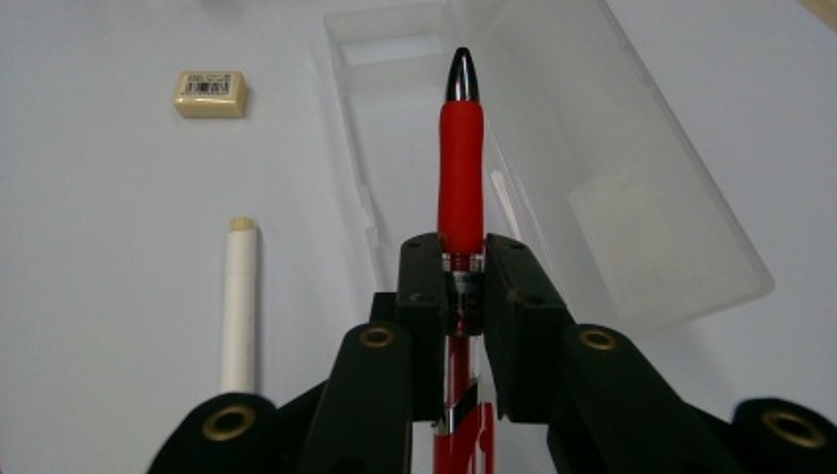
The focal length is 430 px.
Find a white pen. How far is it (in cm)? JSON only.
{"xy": [241, 237], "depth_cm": 19.2}
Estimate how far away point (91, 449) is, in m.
0.165
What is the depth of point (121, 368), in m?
0.177
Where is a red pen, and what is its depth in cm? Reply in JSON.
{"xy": [462, 449], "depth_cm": 8.0}
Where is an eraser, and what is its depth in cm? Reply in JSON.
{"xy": [210, 91], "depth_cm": 22.4}
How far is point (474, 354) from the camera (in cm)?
8.5
